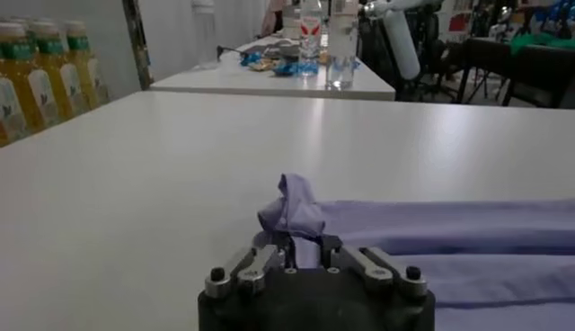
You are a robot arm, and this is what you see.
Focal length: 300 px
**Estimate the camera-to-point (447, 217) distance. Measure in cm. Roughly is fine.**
26 cm.

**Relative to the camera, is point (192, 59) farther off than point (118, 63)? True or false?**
True.

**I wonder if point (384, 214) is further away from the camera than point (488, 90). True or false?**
False.

